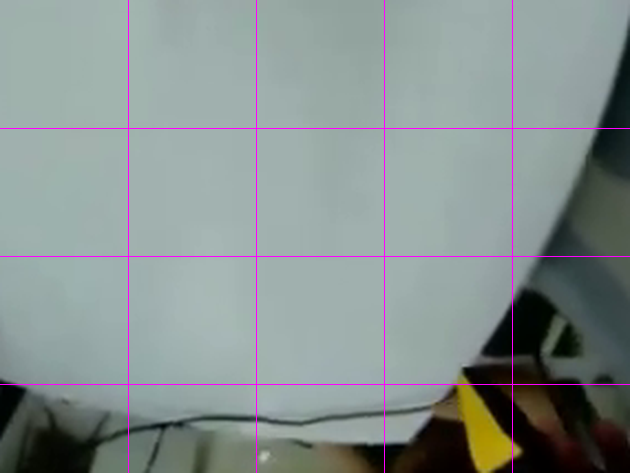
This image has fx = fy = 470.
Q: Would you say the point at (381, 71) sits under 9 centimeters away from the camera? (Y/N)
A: N
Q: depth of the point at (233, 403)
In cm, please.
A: About 40.8 centimeters.
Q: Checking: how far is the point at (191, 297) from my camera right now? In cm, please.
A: Close to 31.9 centimeters.
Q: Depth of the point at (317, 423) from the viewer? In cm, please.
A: Estimated at 42.7 centimeters.
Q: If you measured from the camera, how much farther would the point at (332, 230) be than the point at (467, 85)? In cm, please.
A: by 5.4 centimeters
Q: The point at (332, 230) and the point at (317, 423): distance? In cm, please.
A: The distance is about 23.0 centimeters.
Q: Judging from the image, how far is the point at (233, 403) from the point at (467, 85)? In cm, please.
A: The distance is about 32.7 centimeters.
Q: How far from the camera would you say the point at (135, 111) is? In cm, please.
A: 23.1 centimeters.
